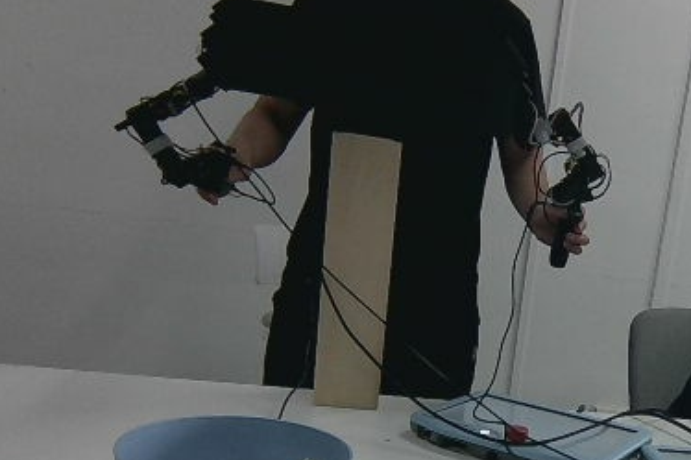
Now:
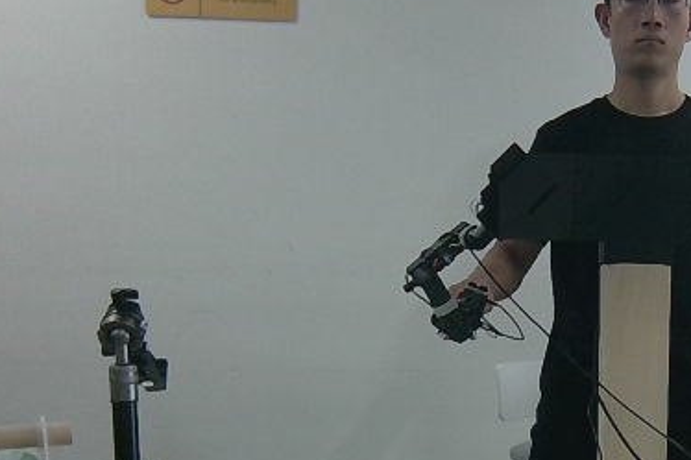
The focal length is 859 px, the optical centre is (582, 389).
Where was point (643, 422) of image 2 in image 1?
[359, 301]
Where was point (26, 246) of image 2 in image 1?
out of view
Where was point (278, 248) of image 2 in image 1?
[17, 65]
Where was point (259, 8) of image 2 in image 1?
out of view
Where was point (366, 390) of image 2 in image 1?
[116, 238]
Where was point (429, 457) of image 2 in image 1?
[184, 316]
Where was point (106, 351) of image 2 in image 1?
out of view
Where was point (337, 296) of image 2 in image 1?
[86, 130]
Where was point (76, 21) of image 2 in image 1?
out of view
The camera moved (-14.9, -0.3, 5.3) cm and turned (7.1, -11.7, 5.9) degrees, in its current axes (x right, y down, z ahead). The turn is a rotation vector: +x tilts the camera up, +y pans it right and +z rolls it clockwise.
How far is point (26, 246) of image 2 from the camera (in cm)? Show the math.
In image 1: out of view, so can't triangulate
Depth ≈ 230.6 cm
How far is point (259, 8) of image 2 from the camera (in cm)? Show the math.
In image 1: out of view, so can't triangulate
Depth ≈ 229.5 cm
